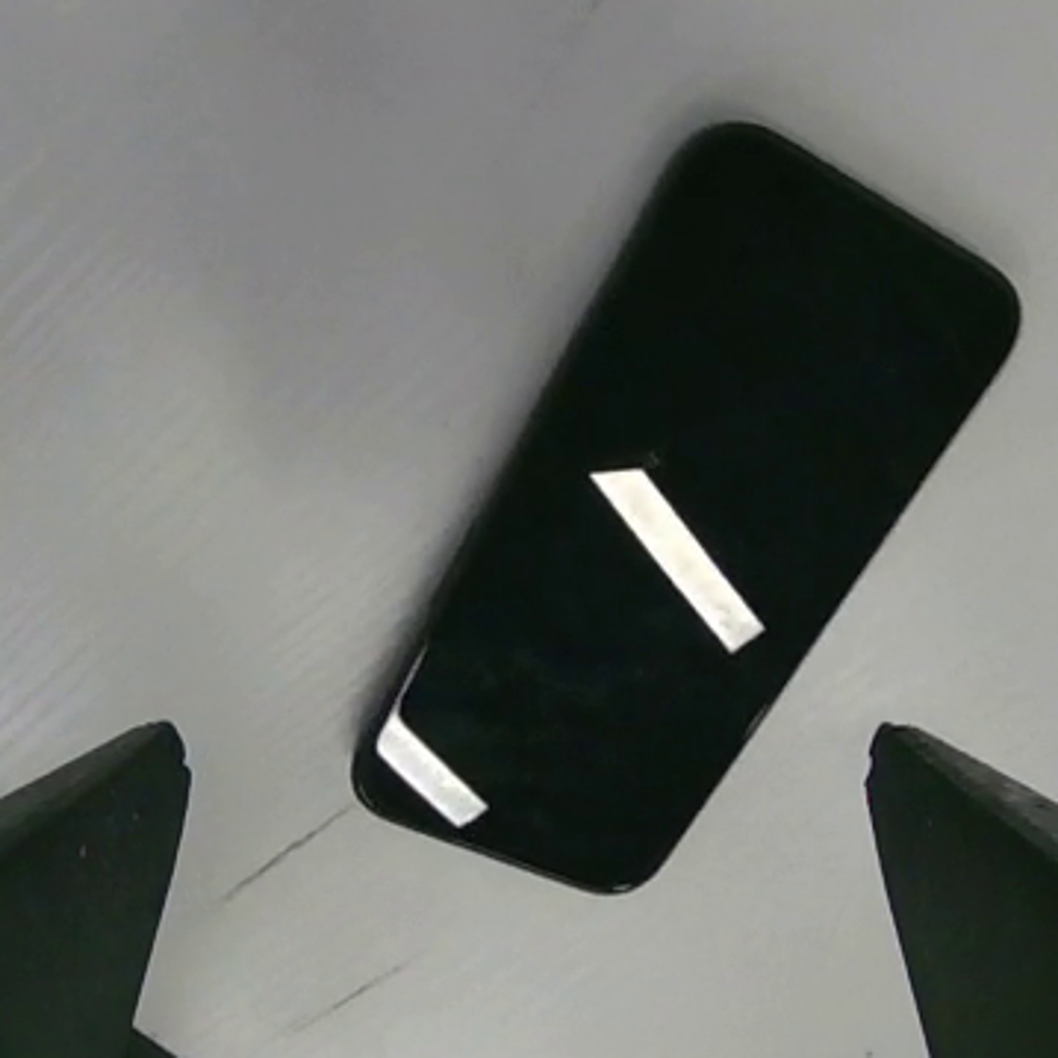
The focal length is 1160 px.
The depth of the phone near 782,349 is 0.20 m.
